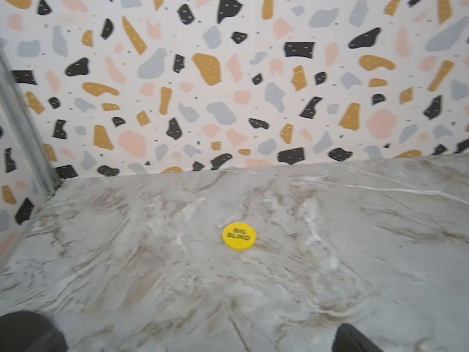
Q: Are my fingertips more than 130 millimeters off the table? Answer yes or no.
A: yes
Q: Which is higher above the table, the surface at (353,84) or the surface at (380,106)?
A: the surface at (353,84)
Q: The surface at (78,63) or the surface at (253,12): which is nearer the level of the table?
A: the surface at (78,63)
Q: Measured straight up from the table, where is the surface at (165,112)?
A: 112 millimeters
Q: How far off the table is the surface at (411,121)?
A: 58 millimeters
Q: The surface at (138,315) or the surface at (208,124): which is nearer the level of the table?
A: the surface at (138,315)
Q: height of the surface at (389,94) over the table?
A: 112 millimeters
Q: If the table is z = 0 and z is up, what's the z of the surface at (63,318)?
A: 0 millimeters
